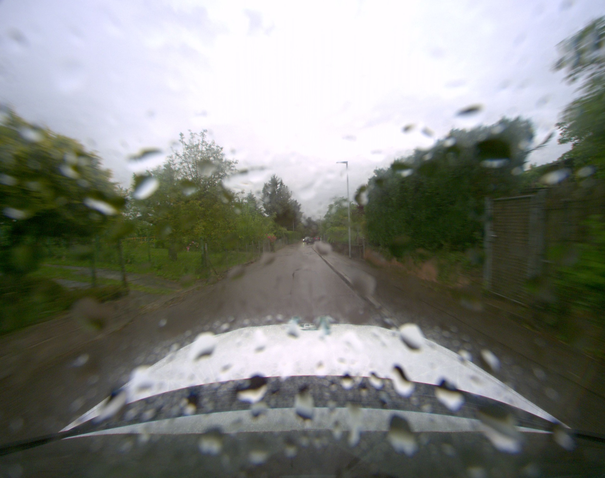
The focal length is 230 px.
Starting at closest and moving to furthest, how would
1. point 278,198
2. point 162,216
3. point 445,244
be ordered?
point 445,244 → point 162,216 → point 278,198

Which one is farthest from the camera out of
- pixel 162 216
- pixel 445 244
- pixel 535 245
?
pixel 162 216

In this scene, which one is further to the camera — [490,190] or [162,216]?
[162,216]

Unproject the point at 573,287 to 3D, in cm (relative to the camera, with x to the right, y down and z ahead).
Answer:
(320, 59, 271)

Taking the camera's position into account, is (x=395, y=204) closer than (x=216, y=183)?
Yes

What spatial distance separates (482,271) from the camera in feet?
14.2

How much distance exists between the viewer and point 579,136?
2.44 m

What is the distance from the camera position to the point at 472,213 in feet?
14.2

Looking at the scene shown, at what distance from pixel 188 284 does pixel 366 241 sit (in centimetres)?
891

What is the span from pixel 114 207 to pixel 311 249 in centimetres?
2633

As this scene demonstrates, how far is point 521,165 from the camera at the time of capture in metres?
4.29

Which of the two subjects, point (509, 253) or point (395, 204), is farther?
point (395, 204)

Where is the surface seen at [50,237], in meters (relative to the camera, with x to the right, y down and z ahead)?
(-3.58, 0.00, 3.16)

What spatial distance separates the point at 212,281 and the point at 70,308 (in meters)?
4.38

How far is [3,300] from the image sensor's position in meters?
3.21

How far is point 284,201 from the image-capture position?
2397 inches

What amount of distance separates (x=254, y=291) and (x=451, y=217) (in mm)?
5234

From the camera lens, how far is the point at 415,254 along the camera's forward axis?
21.0 ft

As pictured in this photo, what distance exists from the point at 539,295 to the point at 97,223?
21.1ft

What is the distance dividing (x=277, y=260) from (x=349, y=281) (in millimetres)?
9114

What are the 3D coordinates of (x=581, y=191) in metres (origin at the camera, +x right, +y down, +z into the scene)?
(3.44, -0.57, 2.83)

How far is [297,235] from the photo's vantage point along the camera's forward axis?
5647 centimetres

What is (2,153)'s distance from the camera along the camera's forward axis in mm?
2363
